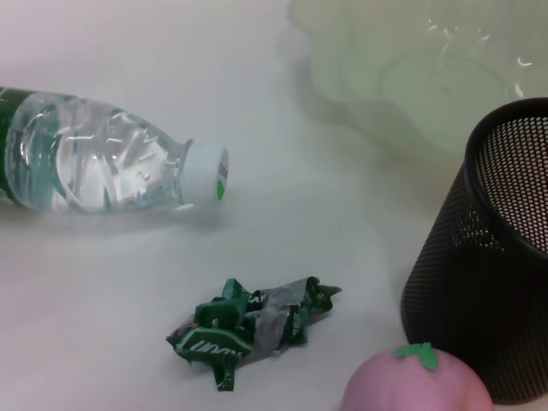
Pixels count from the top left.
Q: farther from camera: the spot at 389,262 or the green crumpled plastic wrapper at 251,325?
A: The spot at 389,262
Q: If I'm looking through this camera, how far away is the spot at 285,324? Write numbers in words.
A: Twenty-three centimetres
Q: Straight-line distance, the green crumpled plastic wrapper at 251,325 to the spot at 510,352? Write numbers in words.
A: Ten centimetres
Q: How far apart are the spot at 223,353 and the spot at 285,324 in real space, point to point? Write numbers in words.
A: Three centimetres
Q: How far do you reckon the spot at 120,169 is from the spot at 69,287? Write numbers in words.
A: Six centimetres
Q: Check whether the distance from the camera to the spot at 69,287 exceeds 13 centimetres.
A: Yep
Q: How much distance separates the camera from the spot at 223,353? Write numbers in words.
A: Twenty-one centimetres
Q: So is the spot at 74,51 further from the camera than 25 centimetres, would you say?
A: Yep
